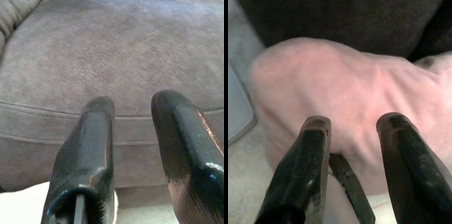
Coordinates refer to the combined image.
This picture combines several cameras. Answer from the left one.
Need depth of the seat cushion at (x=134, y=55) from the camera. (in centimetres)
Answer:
30.6
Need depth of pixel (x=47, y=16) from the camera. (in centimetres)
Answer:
39.4
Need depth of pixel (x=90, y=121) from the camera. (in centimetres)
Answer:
7.0
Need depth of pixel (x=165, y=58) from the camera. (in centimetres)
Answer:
30.6
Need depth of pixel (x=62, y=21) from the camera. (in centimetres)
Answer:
36.5
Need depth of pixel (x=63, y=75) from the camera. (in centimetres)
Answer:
28.7
